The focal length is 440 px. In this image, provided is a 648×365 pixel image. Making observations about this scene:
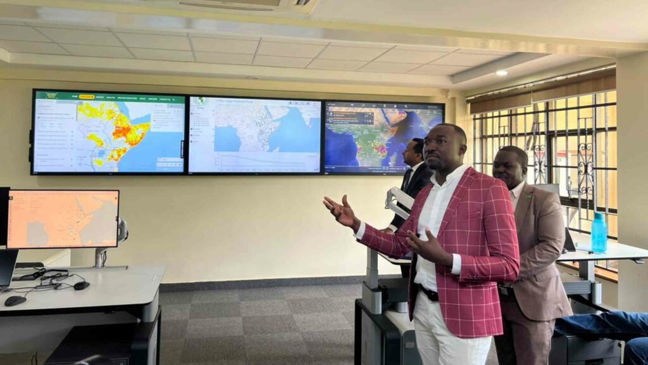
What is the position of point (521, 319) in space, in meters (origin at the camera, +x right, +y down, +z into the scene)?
(0.93, 0.65, 2.06)

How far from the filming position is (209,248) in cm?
484

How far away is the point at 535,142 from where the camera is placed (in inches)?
179

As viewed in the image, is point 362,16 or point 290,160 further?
point 290,160

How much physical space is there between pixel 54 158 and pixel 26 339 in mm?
2496

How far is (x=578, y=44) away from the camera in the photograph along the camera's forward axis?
3146 millimetres

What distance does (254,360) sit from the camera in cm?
315

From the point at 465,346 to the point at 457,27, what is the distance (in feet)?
7.39

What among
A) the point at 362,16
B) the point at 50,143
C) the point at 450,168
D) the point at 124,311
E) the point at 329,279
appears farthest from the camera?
the point at 329,279

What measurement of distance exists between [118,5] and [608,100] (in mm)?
3945

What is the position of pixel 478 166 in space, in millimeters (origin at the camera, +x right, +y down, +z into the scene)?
(1954, -204, 5512)

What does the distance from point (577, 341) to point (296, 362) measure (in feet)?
5.89

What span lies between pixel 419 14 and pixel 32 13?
2353mm

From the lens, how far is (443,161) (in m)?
1.68

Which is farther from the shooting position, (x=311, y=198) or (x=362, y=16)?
(x=311, y=198)

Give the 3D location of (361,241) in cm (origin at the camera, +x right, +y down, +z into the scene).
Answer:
(17, 26, 192)

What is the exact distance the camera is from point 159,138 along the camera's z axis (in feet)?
14.7

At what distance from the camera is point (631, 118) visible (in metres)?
3.30

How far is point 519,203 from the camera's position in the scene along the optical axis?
217 centimetres

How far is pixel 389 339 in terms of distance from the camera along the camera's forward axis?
2369mm

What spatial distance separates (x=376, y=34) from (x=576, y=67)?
6.90 ft

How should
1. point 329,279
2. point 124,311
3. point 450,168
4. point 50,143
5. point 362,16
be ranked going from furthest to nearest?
point 329,279 > point 50,143 > point 362,16 > point 124,311 > point 450,168
